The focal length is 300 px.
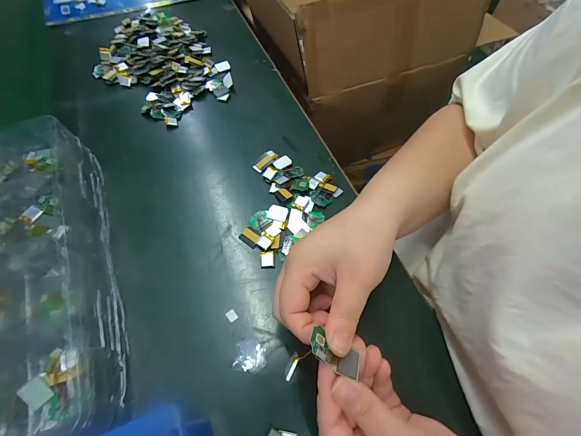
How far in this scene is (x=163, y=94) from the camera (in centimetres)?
43.8

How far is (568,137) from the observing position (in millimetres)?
184

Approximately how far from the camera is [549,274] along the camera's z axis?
173 millimetres

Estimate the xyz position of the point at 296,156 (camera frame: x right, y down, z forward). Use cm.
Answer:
(0.8, -8.0, 38.8)

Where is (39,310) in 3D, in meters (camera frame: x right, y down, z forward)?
(-0.202, 0.075, 0.242)

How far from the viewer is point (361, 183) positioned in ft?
2.547

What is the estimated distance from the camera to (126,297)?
29.5 cm

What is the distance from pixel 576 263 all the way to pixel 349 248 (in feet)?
0.415

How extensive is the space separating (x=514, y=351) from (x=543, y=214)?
0.275 feet

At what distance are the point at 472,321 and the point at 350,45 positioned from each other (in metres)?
0.437

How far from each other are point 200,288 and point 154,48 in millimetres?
408

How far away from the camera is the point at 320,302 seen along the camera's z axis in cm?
24.6

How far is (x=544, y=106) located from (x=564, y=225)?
0.096 meters

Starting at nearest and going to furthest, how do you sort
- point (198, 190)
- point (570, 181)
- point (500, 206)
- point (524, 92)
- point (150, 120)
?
point (570, 181) → point (500, 206) → point (524, 92) → point (198, 190) → point (150, 120)

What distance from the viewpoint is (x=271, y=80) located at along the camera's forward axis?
0.474m

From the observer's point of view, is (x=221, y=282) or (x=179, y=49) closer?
(x=221, y=282)

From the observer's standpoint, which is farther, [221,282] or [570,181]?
[221,282]

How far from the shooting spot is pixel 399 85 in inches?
22.13

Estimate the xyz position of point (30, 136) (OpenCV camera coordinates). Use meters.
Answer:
(-0.276, -0.087, 0.320)

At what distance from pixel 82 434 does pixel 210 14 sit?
0.637 meters

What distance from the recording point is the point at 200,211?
0.351 meters

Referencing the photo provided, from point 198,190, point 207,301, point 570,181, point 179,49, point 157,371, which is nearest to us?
point 570,181

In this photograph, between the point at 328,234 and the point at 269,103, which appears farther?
the point at 269,103
